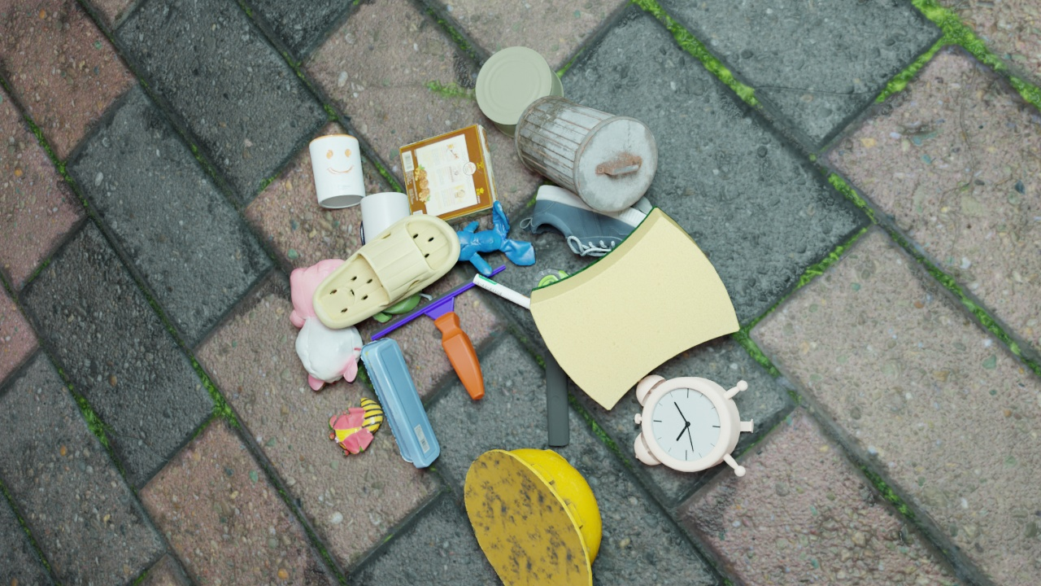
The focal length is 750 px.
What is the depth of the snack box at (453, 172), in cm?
122.5
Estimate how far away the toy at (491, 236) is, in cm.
118.4
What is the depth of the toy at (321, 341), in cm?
124.6
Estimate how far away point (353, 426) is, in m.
1.217
